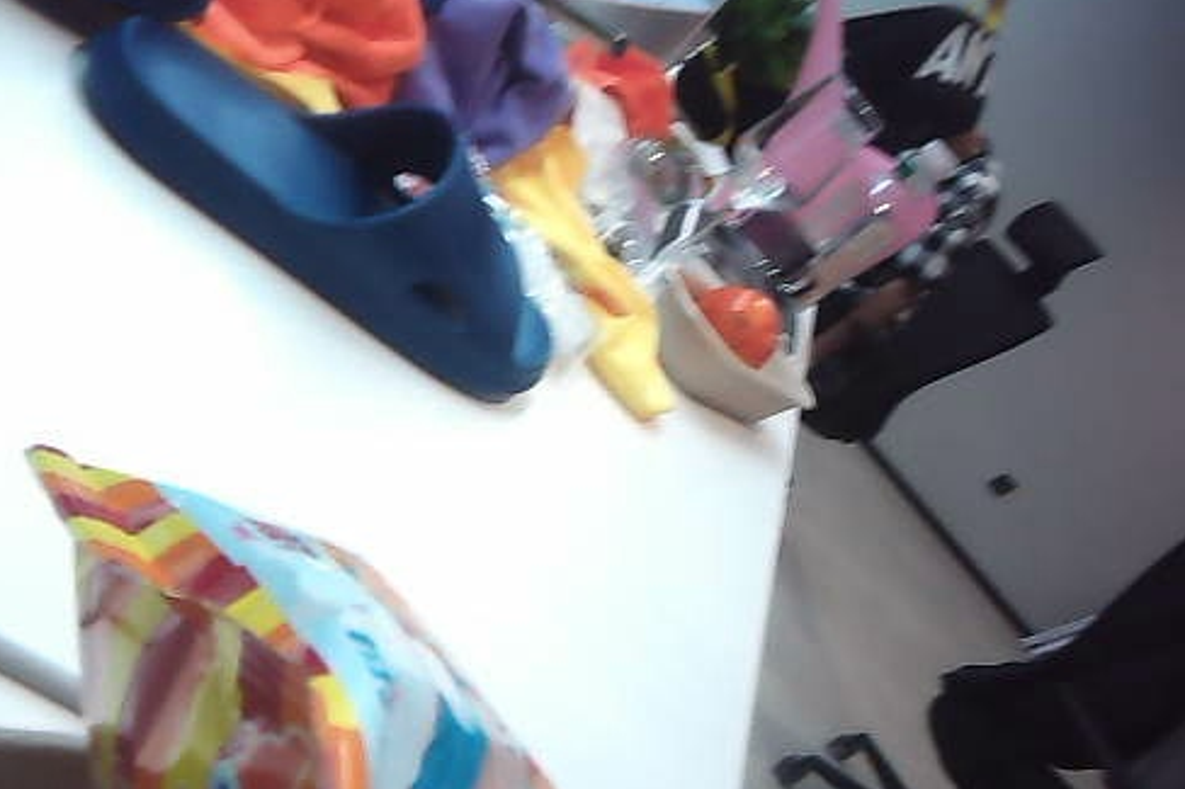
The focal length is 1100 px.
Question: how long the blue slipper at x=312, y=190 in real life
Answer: 26.1 cm

